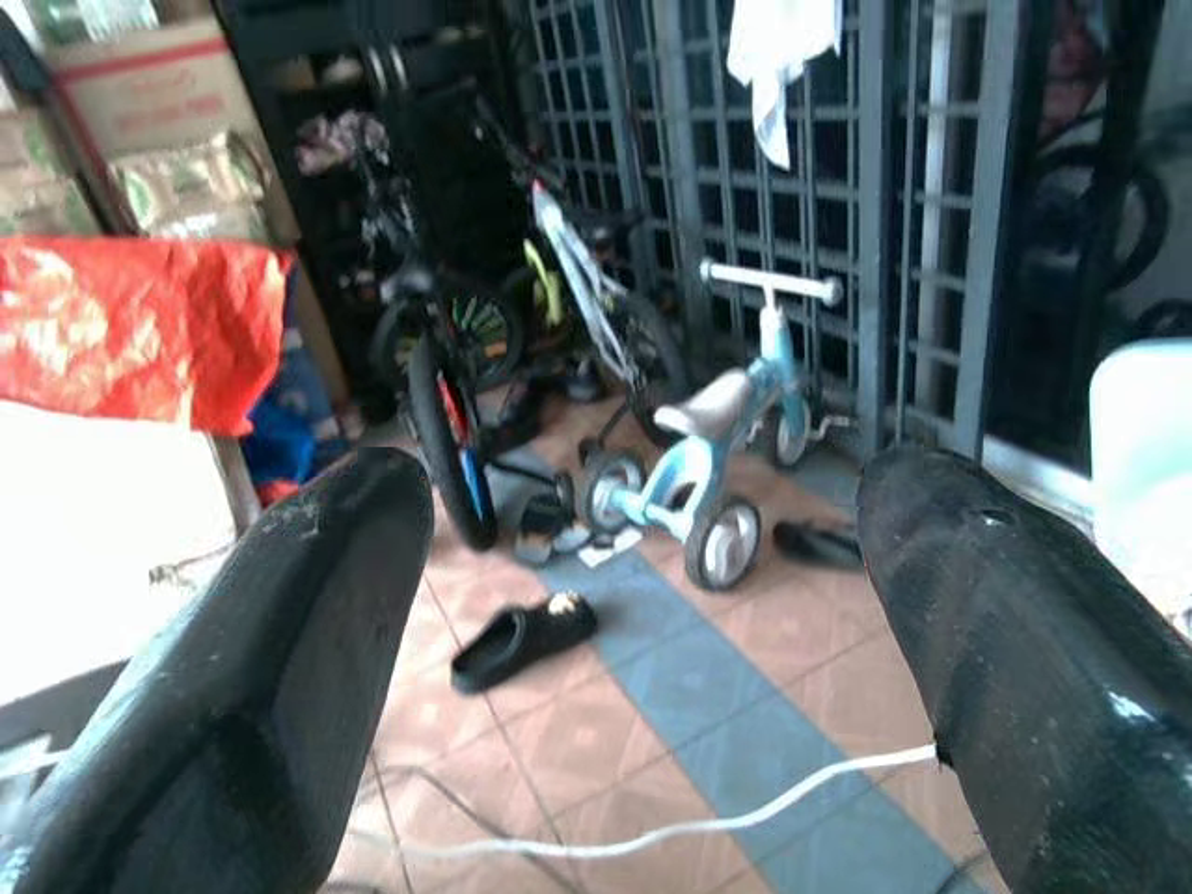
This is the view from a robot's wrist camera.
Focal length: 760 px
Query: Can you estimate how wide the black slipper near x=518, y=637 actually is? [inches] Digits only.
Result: 3.8
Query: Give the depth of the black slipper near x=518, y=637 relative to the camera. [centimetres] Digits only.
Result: 121.6
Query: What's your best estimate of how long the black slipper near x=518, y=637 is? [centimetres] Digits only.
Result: 24.2
